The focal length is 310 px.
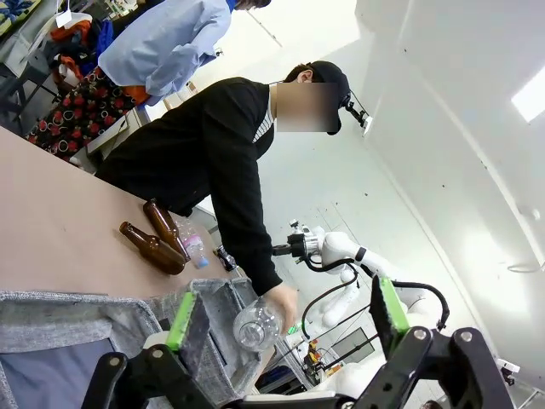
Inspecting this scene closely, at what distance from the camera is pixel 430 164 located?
8.549ft

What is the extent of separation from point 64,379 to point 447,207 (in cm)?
319.3

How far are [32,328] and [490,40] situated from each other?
2.00 m

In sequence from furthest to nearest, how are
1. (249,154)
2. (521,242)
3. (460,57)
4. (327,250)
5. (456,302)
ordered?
(456,302)
(521,242)
(460,57)
(327,250)
(249,154)

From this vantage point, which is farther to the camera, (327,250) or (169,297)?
(327,250)

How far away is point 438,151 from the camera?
238.0 cm

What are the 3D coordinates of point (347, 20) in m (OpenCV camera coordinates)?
(0.610, -1.558, 2.178)

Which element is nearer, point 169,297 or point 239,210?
point 169,297

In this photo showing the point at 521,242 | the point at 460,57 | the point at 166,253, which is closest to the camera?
the point at 166,253

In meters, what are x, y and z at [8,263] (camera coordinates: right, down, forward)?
(-0.317, 0.065, 0.267)

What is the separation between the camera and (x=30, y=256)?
1.026 ft

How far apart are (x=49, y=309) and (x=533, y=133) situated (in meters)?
2.08

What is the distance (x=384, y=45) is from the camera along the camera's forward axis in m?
2.11

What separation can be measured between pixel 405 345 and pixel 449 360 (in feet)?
0.07

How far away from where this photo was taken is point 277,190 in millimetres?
3833

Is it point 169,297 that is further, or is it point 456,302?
point 456,302

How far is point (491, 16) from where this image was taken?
1.06 metres

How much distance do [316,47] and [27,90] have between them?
2.12 m

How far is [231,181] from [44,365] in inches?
22.49

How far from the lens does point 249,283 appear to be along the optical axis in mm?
1113

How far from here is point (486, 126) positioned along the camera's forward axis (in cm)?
165.1

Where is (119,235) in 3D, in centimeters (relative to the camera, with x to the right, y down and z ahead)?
(-31.8, 5.4, 58.6)

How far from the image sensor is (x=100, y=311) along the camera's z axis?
357 mm
